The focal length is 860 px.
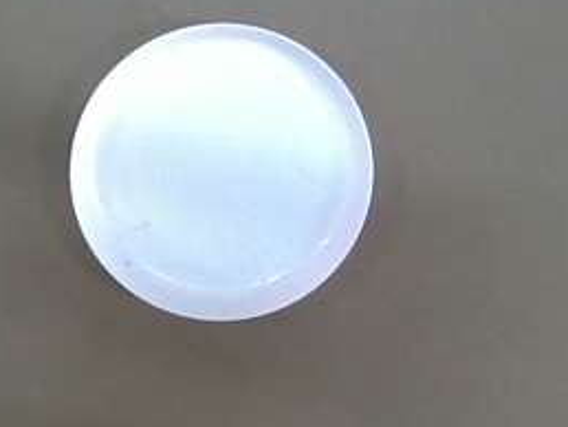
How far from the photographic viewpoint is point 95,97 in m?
0.505

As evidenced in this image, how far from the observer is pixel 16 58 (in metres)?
0.510

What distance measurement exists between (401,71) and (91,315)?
25.3cm

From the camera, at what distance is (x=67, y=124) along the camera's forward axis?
52.2 centimetres

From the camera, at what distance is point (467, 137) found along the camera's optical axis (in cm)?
55.1

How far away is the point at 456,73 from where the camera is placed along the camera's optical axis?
54.1 cm

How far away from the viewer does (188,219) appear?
53.9 centimetres

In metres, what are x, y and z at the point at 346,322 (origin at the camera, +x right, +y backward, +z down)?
(0.040, -0.571, 0.071)

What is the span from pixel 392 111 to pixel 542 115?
9.5 centimetres

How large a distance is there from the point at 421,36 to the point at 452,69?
0.029 meters

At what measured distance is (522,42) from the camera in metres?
0.541

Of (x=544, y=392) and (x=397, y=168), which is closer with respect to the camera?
(x=397, y=168)

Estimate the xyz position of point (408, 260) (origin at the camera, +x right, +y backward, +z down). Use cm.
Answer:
(7.9, -56.6, 3.0)

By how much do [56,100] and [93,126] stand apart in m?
0.032

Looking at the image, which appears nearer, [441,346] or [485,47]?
[485,47]

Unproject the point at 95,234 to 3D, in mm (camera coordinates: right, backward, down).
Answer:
(-119, -531, 13)

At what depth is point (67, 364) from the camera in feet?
1.831

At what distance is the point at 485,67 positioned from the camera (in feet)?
1.777

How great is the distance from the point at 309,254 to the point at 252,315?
54 mm

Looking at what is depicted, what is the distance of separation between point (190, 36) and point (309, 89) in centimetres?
7.9

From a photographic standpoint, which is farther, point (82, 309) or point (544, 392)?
point (544, 392)
